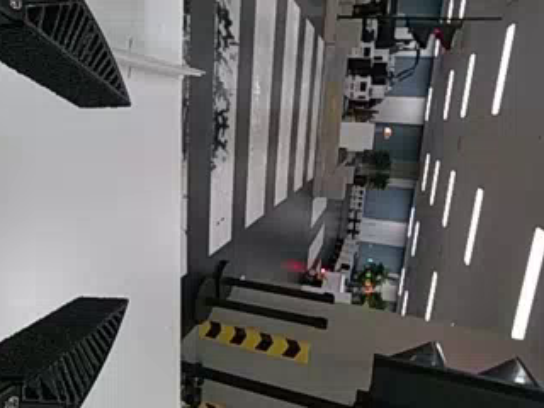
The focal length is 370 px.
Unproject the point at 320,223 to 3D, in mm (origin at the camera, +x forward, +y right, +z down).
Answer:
(8182, 1057, 432)

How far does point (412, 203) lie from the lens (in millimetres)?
14055

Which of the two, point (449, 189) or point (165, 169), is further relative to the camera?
point (449, 189)

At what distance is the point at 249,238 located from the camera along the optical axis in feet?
11.48

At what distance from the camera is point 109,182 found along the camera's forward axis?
481 millimetres

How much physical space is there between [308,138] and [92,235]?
538.0 cm

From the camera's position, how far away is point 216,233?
2.74 meters

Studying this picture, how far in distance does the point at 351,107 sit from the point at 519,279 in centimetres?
659.0

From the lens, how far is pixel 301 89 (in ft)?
15.86

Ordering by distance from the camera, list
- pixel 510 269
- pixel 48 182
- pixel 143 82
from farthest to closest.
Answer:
1. pixel 510 269
2. pixel 143 82
3. pixel 48 182

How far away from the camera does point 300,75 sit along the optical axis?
4.60m

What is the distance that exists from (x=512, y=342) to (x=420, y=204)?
1005.0 centimetres

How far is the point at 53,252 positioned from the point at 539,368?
9.776 ft

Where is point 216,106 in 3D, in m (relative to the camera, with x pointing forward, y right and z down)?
(2.466, -0.374, -0.658)

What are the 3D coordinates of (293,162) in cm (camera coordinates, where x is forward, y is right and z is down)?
(487.3, 27.4, -54.9)

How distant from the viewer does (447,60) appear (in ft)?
34.73

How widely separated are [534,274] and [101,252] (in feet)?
14.01

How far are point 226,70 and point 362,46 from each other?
22.490 feet

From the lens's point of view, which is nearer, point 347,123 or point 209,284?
point 209,284

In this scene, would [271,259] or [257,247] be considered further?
[271,259]

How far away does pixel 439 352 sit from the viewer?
1745mm

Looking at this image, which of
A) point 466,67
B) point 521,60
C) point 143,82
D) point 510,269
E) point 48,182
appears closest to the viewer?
point 48,182

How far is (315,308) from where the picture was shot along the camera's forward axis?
10.019 ft
